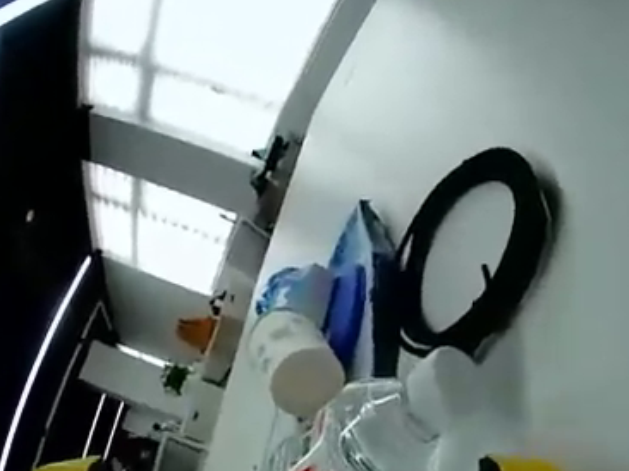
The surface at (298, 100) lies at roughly 9.0 feet from the camera.
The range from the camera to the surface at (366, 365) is 0.8 feet.
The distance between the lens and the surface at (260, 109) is 9.6 feet.
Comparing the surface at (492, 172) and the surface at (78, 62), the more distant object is the surface at (78, 62).
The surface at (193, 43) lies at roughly 8.2 feet from the camera.
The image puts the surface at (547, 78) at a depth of 0.6 feet.
